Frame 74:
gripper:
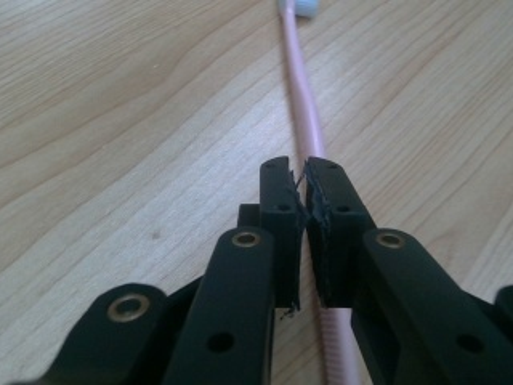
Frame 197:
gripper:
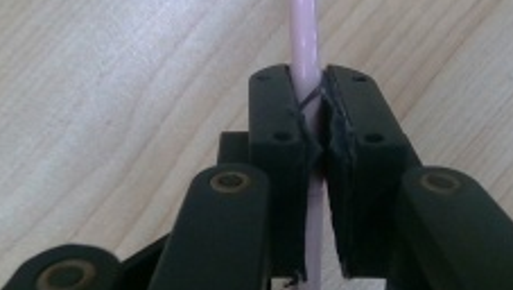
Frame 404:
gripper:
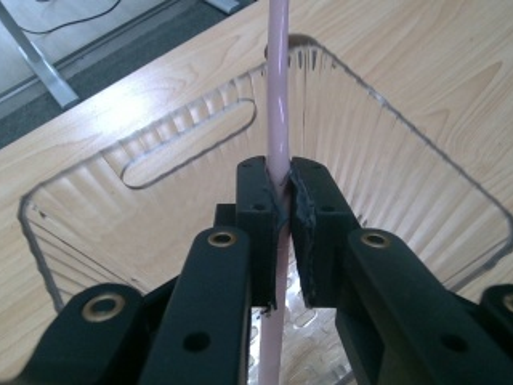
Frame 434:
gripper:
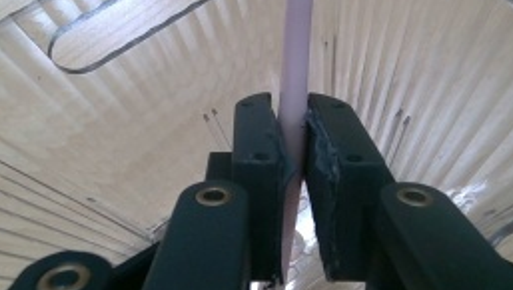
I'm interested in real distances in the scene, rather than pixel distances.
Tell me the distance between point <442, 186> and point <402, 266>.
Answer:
125 millimeters.
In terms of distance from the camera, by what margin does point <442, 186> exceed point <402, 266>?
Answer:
113 millimeters.
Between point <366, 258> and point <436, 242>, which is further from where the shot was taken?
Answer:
Point <366, 258>.
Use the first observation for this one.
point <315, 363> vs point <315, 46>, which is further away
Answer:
Point <315, 46>.
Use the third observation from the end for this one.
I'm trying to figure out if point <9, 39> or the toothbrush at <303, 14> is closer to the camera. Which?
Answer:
The toothbrush at <303, 14>.
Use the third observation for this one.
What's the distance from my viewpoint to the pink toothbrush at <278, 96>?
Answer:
99 millimeters.
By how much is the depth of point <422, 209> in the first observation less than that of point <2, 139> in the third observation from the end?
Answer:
32 millimeters.
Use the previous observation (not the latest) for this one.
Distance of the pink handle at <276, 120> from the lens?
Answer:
101 millimeters.
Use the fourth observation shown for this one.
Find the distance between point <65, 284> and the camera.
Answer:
62 millimeters.
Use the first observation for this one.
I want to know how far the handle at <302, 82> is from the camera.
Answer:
142 millimeters.
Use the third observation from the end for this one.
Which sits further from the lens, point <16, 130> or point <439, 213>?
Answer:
Point <16, 130>.
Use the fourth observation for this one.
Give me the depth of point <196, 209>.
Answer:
71 millimeters.
